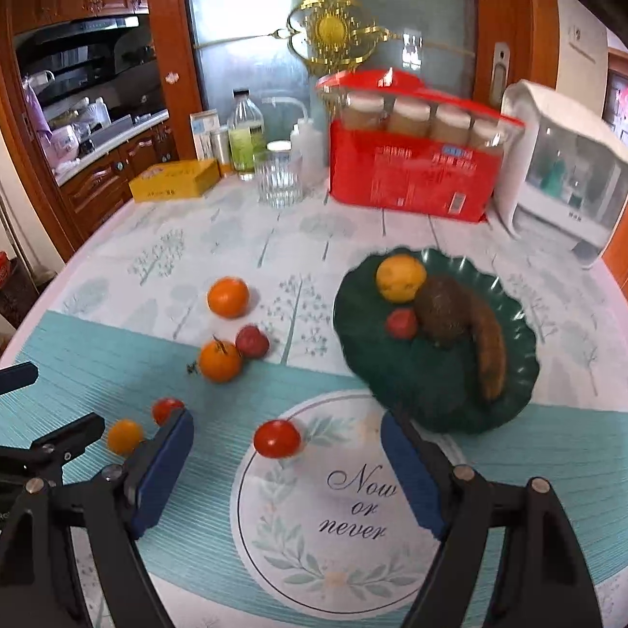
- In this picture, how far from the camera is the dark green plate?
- 24.2 cm
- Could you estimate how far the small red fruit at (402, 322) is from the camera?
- 26.8 cm
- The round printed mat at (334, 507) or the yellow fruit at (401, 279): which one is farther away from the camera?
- the yellow fruit
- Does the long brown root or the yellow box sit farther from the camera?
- the yellow box
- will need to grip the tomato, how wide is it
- 3.9 cm
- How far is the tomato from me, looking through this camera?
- 21.8 cm
